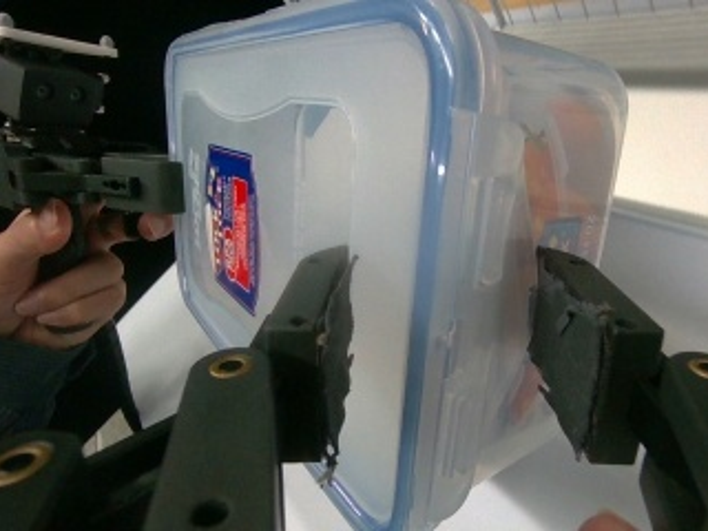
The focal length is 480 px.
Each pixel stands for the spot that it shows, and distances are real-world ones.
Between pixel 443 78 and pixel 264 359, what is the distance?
0.05 metres

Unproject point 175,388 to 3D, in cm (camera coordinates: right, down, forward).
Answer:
(-14.1, 9.8, 39.6)

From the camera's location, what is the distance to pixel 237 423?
0.06 metres

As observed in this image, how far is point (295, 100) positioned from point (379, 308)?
71 mm

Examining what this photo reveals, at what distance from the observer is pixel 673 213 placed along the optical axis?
0.21 meters

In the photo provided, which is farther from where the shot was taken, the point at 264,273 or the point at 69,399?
the point at 69,399

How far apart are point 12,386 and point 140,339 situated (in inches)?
7.54

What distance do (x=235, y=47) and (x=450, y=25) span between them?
125 mm

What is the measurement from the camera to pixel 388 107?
0.09m

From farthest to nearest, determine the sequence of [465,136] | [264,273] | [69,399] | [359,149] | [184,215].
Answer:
[69,399] → [184,215] → [264,273] → [359,149] → [465,136]

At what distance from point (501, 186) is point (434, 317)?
2.5 cm

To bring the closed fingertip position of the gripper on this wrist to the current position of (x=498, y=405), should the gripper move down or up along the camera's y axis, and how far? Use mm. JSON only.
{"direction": "down", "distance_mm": 25}

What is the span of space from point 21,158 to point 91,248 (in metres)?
0.07

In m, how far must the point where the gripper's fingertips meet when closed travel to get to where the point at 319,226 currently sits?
0.04

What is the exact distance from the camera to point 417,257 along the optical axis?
0.08 m

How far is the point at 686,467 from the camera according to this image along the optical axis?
0.06m

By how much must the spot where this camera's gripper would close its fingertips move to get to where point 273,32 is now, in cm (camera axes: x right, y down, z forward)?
(-4.1, -7.5, 3.1)

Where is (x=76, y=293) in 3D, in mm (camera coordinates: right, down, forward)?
(-153, 15, 278)

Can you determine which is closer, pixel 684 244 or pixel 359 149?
pixel 359 149

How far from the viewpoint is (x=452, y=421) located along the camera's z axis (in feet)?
0.30

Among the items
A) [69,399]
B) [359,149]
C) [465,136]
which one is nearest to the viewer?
[465,136]

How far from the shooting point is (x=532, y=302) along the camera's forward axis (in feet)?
0.33

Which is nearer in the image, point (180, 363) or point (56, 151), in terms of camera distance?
point (56, 151)

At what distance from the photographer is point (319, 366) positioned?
7.3 centimetres

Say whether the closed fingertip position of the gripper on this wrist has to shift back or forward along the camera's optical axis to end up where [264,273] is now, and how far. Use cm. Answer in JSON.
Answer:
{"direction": "forward", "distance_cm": 6.5}

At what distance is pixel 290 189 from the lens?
0.483 feet

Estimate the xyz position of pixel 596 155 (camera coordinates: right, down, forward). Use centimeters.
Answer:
(6.2, -2.8, 11.8)
